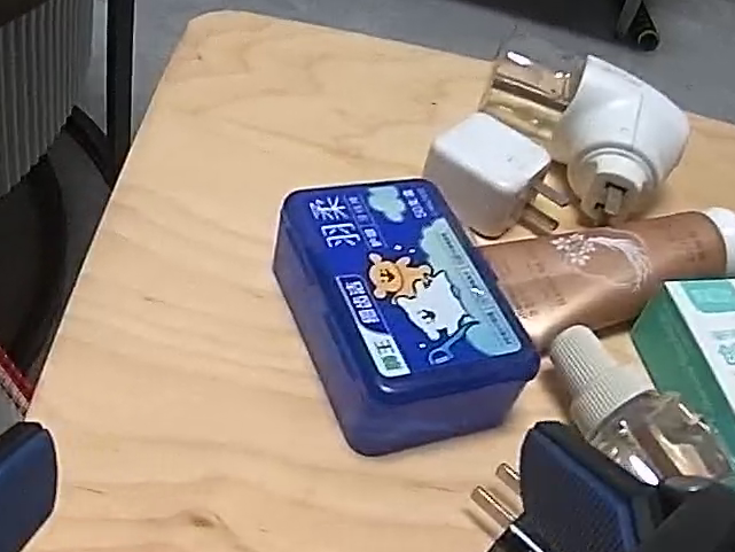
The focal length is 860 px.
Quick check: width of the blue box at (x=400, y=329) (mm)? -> Just about 64 mm.
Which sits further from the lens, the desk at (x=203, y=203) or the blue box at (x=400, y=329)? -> The desk, it's more distant.
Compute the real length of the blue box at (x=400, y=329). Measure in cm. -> Estimated 9.2 cm.
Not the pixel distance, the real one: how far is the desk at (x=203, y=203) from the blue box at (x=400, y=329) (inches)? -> The distance is about 4.2 in.
